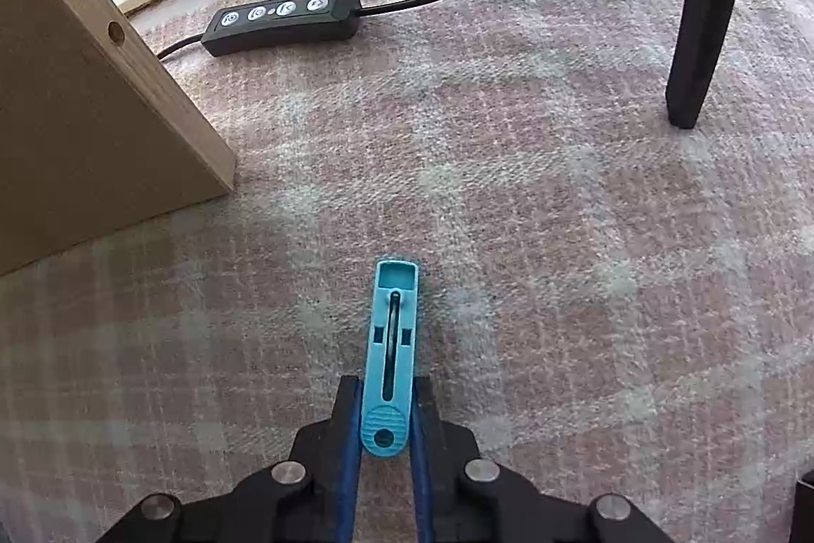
(1) Suppose the robot wants the plaid cloth at x=666, y=317 to leave its view as fast as possible. Should it rotate the camera right or left?
Solution: left
(2) If only the left half of the picture were blacked out, would the plaid cloth at x=666, y=317 be mostly blacked out too?
Solution: no
